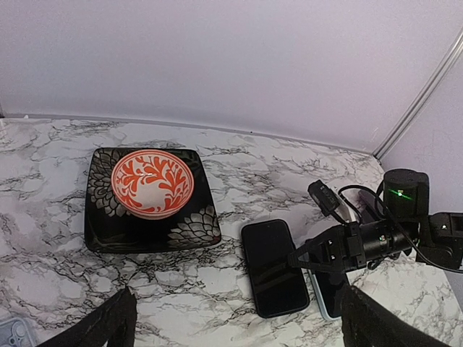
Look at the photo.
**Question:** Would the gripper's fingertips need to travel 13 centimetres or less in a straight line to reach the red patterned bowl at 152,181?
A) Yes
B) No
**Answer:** B)

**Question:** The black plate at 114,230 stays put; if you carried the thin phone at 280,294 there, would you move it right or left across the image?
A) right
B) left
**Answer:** B)

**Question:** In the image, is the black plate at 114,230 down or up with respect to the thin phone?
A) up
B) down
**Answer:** A)

